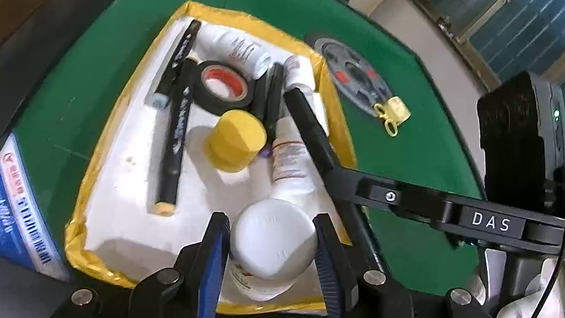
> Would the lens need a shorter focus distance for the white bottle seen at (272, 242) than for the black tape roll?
yes
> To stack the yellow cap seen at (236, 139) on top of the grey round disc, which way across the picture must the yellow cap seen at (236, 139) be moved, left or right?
right
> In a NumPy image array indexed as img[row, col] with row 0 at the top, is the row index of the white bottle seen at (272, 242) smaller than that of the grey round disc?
no
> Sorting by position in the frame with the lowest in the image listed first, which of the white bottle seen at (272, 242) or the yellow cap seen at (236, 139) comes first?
the white bottle
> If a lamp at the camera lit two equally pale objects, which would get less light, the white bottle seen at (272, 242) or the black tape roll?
the black tape roll
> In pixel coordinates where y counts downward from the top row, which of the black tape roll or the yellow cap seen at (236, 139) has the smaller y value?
the black tape roll
